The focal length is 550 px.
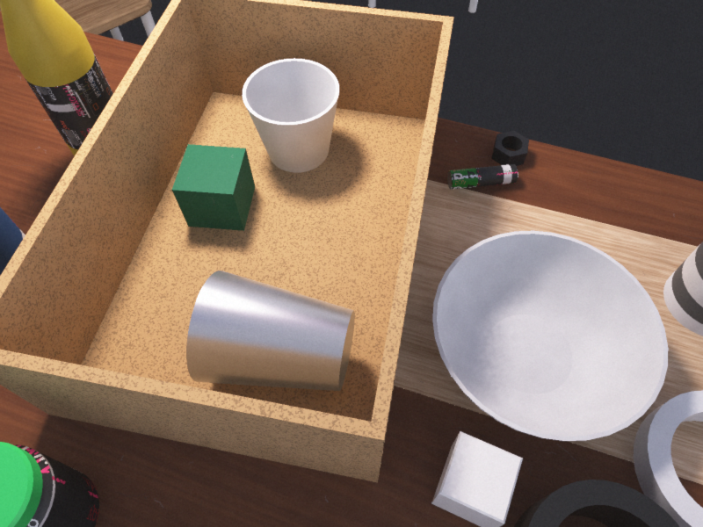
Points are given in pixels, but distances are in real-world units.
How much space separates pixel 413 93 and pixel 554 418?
34.0 cm

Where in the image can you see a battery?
(482,176)

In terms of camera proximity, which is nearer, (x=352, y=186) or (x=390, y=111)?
(x=352, y=186)

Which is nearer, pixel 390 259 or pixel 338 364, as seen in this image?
pixel 338 364

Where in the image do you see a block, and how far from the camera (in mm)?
[214,187], 474 mm

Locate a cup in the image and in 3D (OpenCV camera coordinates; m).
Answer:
[293,102], at (-0.059, -0.163, 0.558)

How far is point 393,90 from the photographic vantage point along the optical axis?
0.565 metres

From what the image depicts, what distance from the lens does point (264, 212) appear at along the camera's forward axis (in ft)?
1.727

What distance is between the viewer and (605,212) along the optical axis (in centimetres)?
52.5

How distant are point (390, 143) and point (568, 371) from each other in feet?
0.927

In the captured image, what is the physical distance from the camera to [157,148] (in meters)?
0.514

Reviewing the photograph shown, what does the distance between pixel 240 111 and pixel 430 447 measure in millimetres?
399

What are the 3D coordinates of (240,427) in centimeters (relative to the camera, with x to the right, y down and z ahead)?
(-6.8, 10.1, 33.8)

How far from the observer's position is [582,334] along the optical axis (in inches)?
17.73

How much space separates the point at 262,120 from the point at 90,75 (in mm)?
150

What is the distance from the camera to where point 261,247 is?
0.506 meters

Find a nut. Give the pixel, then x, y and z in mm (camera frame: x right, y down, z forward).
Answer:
(512,143), at (165, -123, 565)

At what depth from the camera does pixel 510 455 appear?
0.366m

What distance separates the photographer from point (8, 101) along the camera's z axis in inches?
24.31

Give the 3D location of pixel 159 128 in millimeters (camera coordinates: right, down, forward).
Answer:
(-178, -125, 511)

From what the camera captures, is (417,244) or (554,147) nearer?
(417,244)
